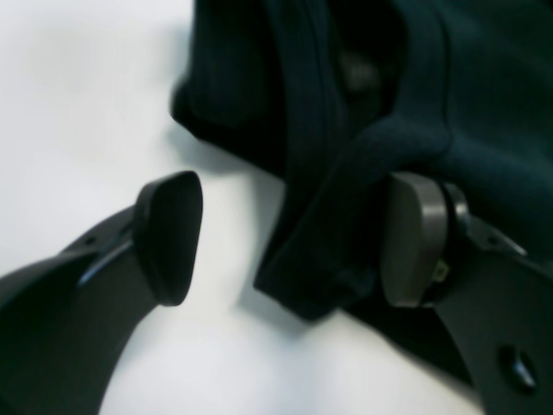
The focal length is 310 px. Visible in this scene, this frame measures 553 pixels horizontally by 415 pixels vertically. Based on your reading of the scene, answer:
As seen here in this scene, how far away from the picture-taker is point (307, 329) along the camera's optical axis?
0.522 feet

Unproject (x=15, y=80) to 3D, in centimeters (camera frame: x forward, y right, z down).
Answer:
(20.9, -16.6, -8.1)

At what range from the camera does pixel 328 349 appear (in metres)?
0.156

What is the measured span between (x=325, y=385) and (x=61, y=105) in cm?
22.3

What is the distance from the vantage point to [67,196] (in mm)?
185

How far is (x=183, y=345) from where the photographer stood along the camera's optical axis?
0.525 ft

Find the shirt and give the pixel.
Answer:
(499, 116)

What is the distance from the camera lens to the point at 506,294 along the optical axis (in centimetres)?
6.1

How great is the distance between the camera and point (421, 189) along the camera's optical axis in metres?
0.076

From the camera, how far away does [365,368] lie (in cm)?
15.2

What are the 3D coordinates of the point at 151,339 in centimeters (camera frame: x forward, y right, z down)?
(16.2, -6.3, 6.7)

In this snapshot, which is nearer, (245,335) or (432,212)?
(432,212)

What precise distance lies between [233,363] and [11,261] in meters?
0.131

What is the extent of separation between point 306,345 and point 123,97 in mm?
182

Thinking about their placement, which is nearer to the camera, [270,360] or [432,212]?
[432,212]

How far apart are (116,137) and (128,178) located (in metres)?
0.028

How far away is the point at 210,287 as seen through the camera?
0.168 m
